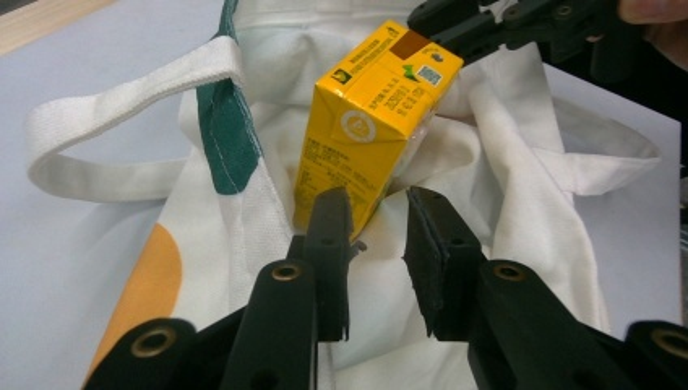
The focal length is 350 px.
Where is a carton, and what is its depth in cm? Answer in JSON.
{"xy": [374, 122], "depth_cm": 12.6}
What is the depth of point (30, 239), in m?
0.194
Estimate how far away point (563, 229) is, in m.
0.152
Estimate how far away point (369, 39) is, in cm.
14.9
